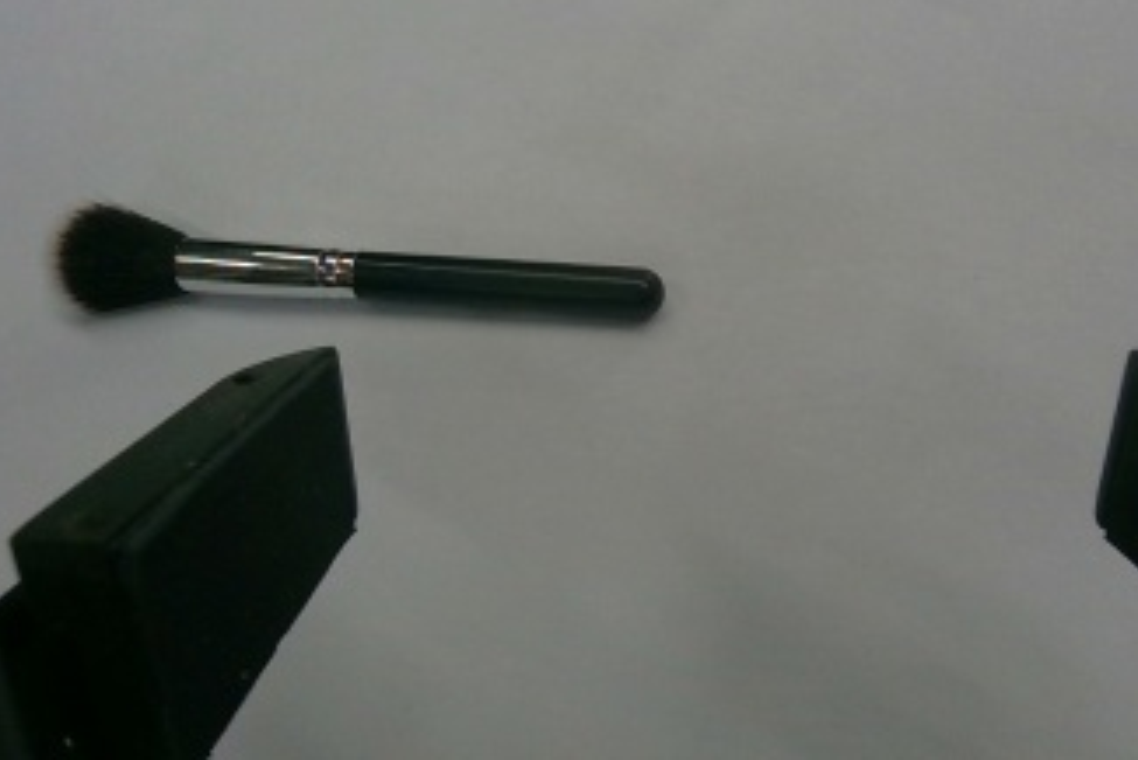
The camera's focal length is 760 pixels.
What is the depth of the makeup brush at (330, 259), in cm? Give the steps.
Actual size ≈ 12.5 cm
Edges: (57, 256), (575, 263)
Size in pixels = √((575 - 57)² + (263 - 256)²) = 518 px
Depth = focal length · actual size / size in pixels = 760 · 12.5 / 518 = 18.3 cm
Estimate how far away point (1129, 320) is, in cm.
18.0
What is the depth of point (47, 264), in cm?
20.3
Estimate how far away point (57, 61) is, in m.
0.24
